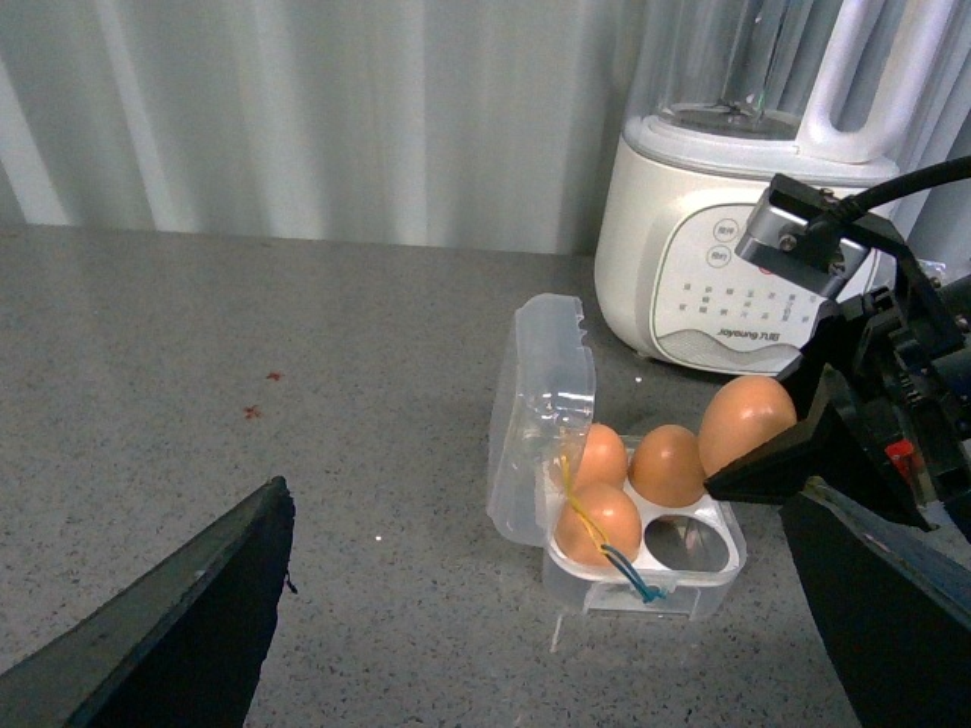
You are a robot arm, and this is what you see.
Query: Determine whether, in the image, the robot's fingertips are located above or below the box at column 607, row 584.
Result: Above.
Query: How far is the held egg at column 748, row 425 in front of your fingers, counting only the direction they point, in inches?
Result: ~5.5 inches.
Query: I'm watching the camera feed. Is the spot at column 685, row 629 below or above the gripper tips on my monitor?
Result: Below.
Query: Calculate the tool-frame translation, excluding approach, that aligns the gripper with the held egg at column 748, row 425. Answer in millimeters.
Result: Right 106 millimeters, then down 82 millimeters.
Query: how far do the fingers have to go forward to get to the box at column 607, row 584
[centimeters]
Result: ~12.1 centimeters.
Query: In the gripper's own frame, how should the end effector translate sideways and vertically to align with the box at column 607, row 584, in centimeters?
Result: Right 5.0 centimeters, then down 16.1 centimeters.
